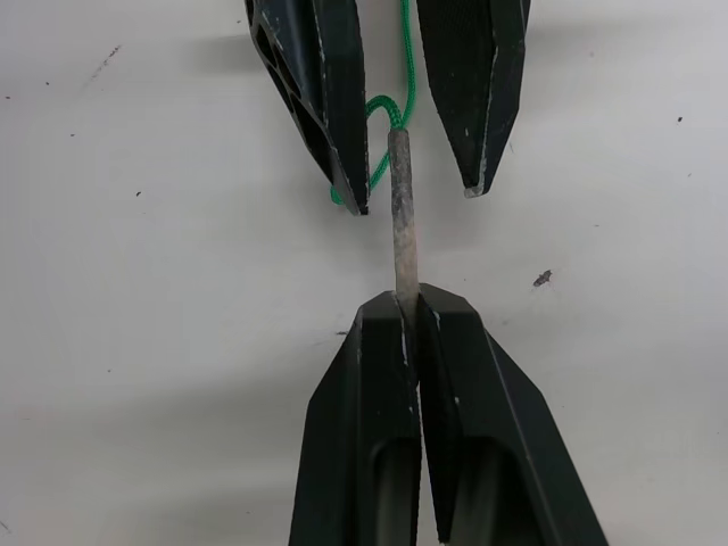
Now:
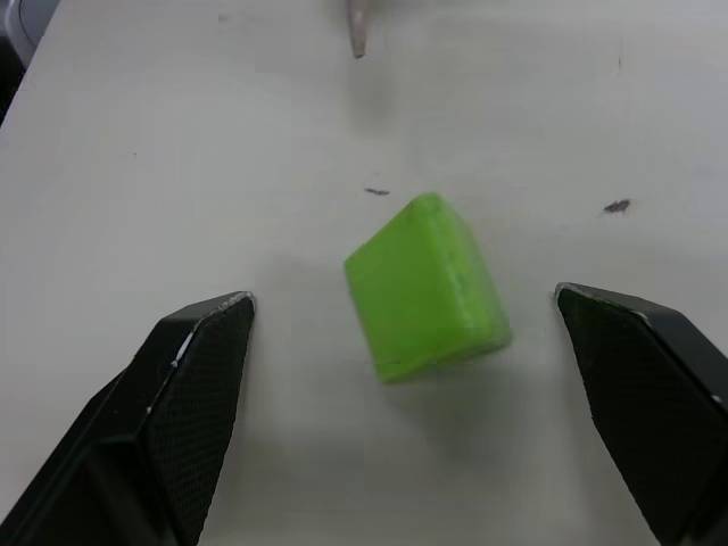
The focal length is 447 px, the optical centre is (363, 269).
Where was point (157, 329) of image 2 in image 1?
on the gripper
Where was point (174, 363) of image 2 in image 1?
on the gripper
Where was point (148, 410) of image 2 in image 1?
on the gripper
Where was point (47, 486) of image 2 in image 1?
on the gripper
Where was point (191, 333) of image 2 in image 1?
on the gripper
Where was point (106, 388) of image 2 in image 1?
on the gripper
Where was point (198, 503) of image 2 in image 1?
on the gripper
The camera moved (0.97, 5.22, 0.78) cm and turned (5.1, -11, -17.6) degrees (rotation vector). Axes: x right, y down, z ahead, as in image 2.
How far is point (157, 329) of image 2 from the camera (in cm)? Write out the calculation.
In image 1: it moves with the camera, so can't triangulate
Estimated depth ≈ 7.1 cm
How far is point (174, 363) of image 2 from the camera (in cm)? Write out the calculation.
In image 1: it moves with the camera, so can't triangulate
Estimated depth ≈ 6.5 cm
